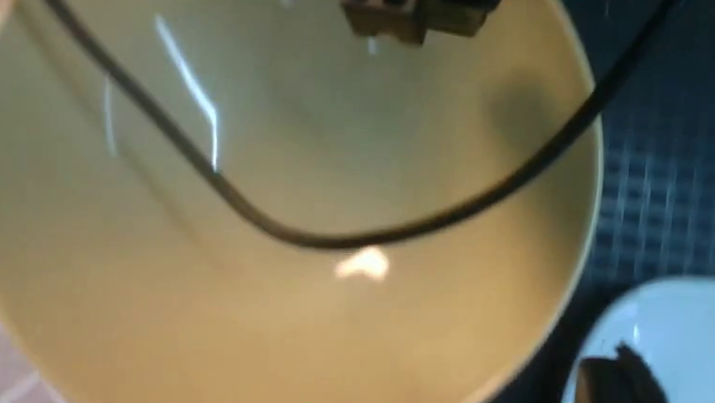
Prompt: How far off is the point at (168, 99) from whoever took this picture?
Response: It's about 37 centimetres away.

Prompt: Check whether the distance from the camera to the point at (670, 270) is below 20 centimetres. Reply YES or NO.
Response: NO

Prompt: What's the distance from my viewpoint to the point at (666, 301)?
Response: Roughly 34 centimetres from the viewpoint.

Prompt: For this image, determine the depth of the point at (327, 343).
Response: The camera is 36 centimetres from the point at (327, 343).

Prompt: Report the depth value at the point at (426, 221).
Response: Its depth is about 37 centimetres.

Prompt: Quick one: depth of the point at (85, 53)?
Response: Roughly 35 centimetres from the viewpoint.

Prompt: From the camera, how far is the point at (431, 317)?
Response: That's 35 centimetres.

